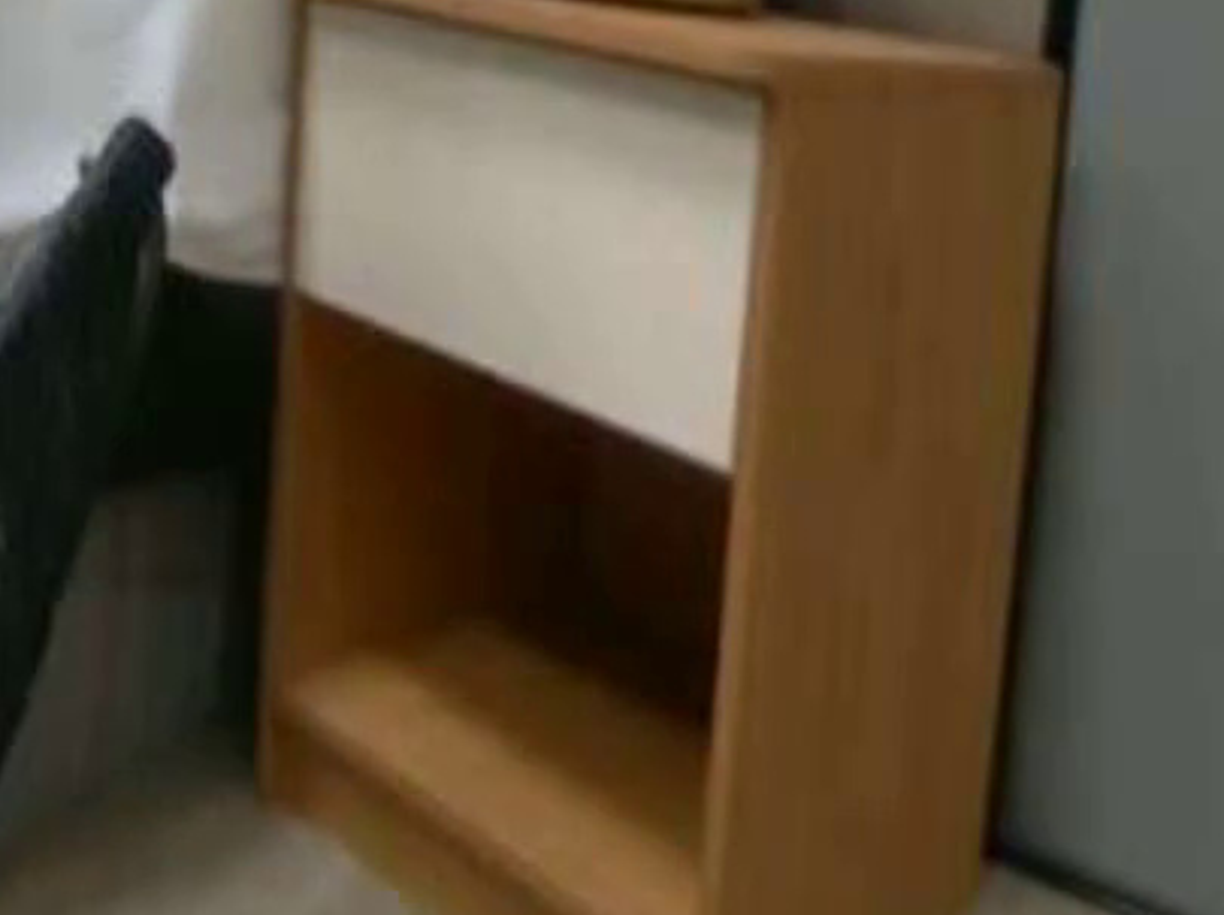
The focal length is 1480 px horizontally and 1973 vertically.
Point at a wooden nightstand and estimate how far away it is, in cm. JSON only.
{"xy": [663, 303], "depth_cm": 73.5}
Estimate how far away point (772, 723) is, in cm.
75.4
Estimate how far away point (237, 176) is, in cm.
87.3
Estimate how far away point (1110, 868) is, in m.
0.992
